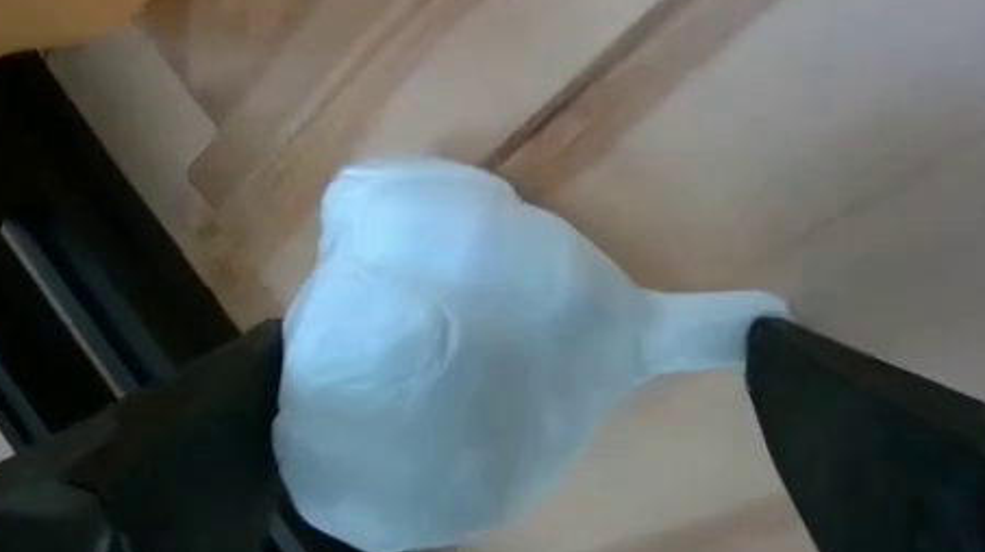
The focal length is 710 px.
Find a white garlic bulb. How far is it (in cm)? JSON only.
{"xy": [435, 346], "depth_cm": 9.4}
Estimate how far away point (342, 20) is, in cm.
13.6
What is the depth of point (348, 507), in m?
0.096
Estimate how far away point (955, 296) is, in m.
0.103
